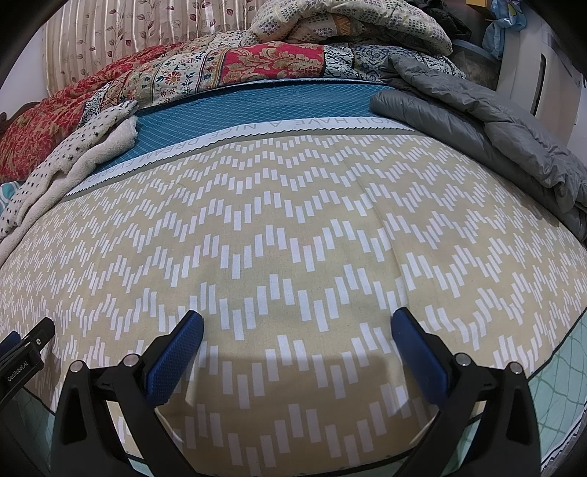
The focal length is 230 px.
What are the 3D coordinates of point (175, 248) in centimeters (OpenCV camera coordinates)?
(-8.1, -0.2, 13.5)

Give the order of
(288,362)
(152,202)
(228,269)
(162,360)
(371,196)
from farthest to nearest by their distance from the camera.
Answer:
(152,202)
(371,196)
(228,269)
(288,362)
(162,360)

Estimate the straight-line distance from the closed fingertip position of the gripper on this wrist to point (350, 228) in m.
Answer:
0.060

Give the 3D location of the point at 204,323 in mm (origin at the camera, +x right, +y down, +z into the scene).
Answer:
(-46, 36, 103)

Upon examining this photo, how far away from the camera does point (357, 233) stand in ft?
0.434

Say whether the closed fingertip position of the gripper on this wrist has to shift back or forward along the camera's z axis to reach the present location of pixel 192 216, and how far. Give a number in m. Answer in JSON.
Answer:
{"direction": "forward", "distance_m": 0.022}

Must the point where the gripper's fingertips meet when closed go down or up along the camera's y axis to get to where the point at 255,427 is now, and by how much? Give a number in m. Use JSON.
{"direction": "down", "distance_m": 0.037}

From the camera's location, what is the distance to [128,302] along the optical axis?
11.2cm

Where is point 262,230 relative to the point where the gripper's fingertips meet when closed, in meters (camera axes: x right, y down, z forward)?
(-0.022, -0.049, 0.008)

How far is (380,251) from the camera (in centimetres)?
12.3

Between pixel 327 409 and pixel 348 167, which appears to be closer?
pixel 327 409

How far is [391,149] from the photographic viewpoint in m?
0.200

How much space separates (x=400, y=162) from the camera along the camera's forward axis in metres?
0.184

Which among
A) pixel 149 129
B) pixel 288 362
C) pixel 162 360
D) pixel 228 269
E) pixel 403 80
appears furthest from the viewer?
pixel 149 129

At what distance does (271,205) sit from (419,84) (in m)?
0.272

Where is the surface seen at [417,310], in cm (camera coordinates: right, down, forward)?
(6.2, 3.0, 10.0)

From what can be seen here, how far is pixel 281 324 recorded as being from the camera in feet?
0.336

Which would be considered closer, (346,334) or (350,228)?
(346,334)

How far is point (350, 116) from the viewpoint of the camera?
0.260 m

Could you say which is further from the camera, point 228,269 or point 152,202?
point 152,202

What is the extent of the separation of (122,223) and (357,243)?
0.650 ft

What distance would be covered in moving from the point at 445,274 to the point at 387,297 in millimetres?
42

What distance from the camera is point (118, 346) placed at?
93 mm

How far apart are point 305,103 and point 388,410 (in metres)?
0.384

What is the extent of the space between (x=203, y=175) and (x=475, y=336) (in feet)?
0.773

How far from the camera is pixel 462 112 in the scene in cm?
18.9

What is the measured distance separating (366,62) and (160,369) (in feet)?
2.078
